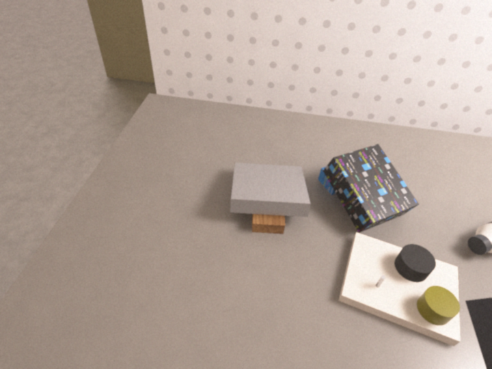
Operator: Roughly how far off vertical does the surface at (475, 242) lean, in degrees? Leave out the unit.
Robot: 0
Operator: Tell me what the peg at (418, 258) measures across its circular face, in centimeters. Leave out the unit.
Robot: 5
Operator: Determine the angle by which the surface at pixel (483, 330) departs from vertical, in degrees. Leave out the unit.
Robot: 53
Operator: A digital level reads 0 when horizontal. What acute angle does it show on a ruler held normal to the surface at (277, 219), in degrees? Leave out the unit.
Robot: 90
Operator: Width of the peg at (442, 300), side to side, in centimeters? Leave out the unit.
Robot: 4
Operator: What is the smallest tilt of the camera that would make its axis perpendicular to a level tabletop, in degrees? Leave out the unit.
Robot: 45
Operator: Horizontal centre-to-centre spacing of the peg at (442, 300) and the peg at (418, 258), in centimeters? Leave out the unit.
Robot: 7
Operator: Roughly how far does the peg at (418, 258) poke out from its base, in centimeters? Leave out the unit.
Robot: 3
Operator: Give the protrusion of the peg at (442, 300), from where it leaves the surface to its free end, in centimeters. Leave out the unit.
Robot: 3
